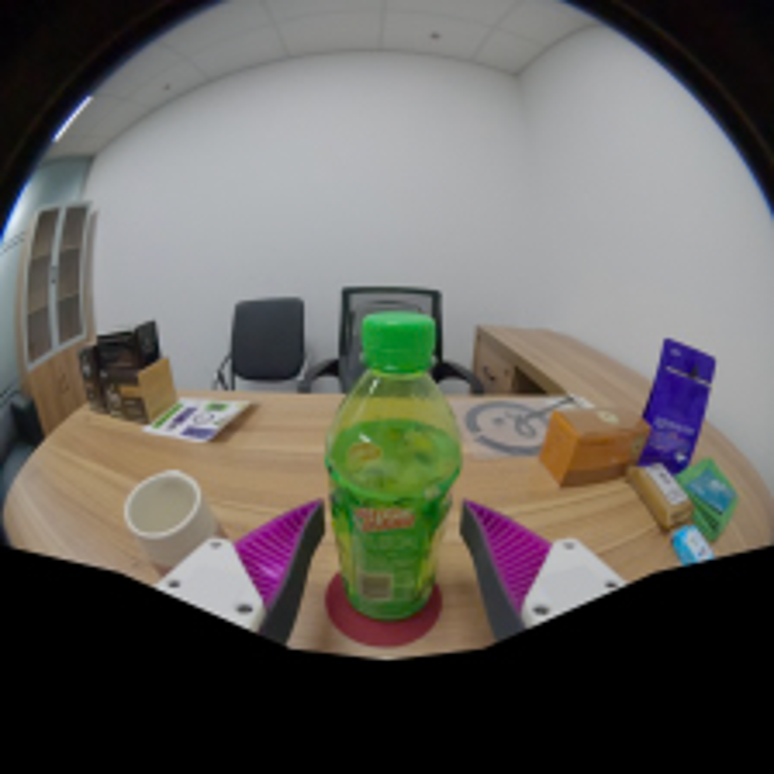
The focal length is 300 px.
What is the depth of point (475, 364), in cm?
129.6
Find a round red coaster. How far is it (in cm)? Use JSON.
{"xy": [388, 630], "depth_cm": 16.1}
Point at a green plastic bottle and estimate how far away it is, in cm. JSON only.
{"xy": [392, 468], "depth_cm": 10.9}
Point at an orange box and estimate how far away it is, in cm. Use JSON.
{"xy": [589, 444], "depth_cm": 28.2}
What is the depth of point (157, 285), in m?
1.347
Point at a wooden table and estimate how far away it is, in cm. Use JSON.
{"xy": [260, 475], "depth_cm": 32.4}
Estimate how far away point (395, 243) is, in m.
1.410
